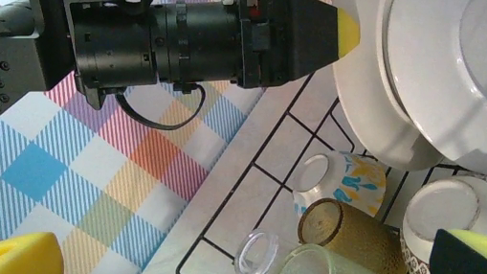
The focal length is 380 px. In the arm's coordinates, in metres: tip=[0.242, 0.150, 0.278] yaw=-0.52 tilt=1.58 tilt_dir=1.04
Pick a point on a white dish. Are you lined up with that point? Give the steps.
White dish: pixel (469, 34)
Spot straight below the gripper: below the image
Gap right in the image ≈ 0.131 m
Gap up in the image ≈ 0.238 m
Image right, in the arm's axes = (cos(yaw), sin(yaw)) = (cos(-0.52), sin(-0.52)) = (0.868, -0.497)
Image up, in the arm's axes = (-sin(yaw), cos(yaw)) = (0.497, 0.868)
Move = gap right × image right + gap up × image up = 0.131 × (0.868, -0.497) + 0.238 × (0.497, 0.868) = (0.232, 0.141) m
Target = tip + move = (0.242, 0.150) + (0.232, 0.141) = (0.474, 0.291) m
Length of the move = √(0.232² + 0.141²) = 0.271 m
Lined up (within 0.02 m)? 0.271 ≥ 0.02, so no
